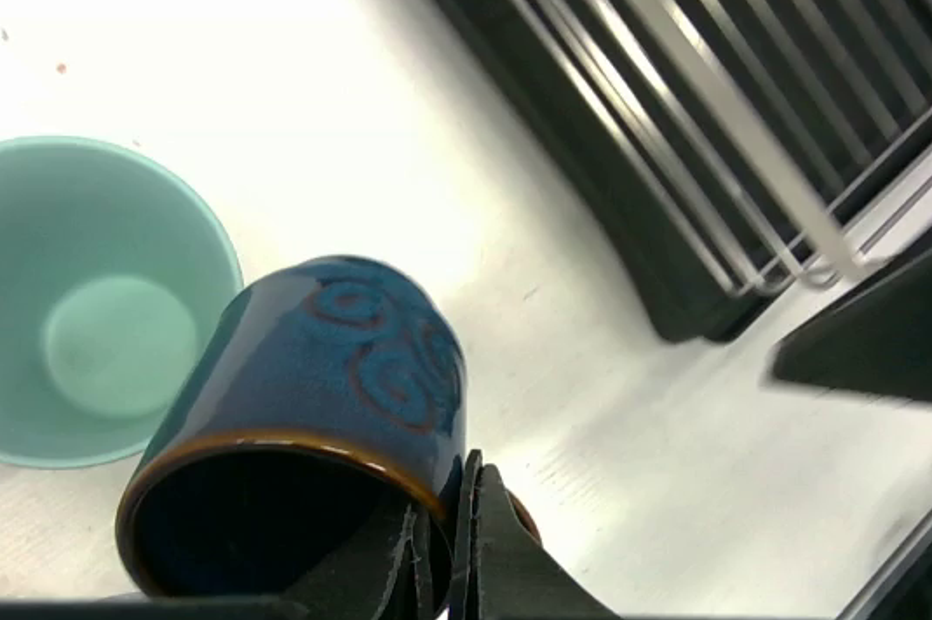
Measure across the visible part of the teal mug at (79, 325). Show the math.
Actual span: about 10.4 cm
Edge pixels: (79, 138), (79, 465)
Span in pixels = 465 - 138 = 327 px
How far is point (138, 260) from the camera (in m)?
0.28
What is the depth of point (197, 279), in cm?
26.4
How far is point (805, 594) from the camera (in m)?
0.42
